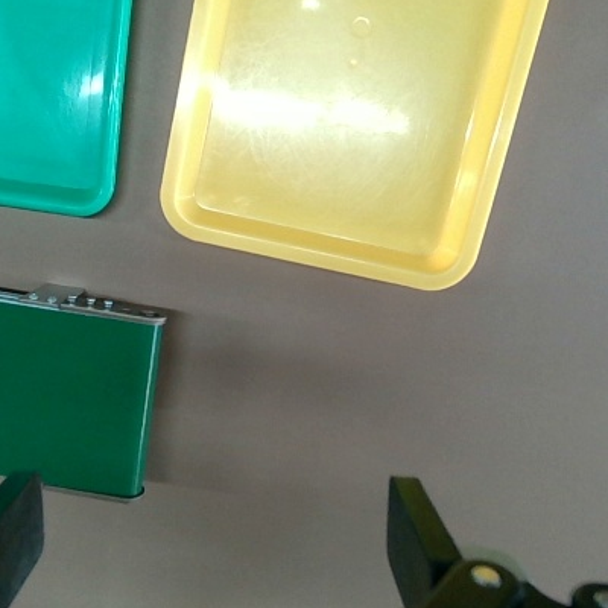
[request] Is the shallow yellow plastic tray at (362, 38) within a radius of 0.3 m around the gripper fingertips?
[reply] no
